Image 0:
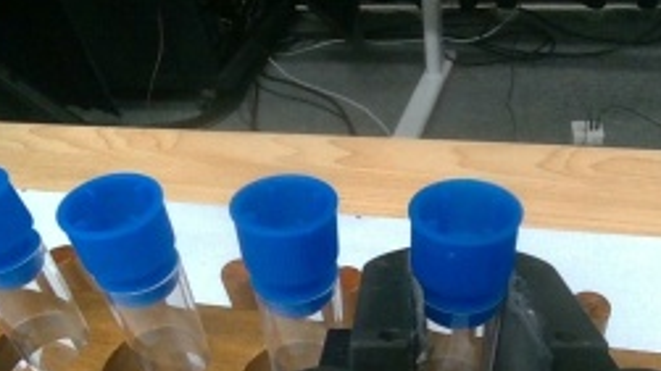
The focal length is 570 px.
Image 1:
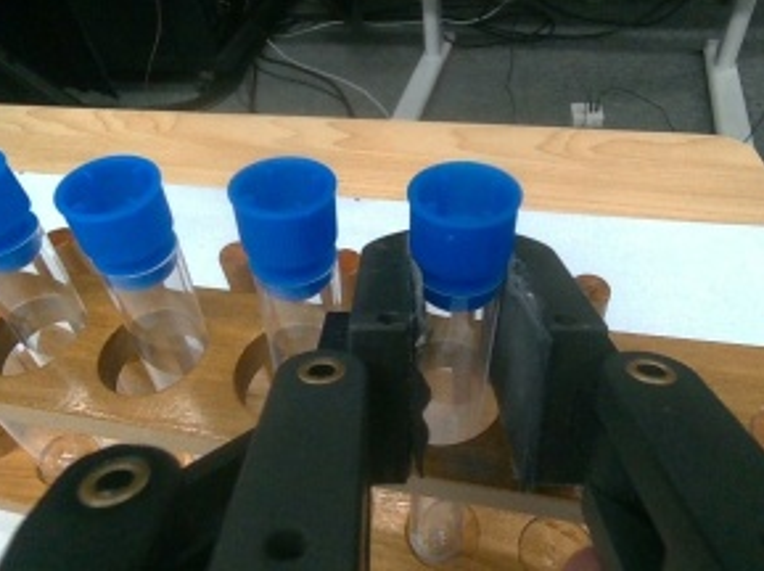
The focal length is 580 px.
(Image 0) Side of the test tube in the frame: left.
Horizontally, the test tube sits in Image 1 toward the left.
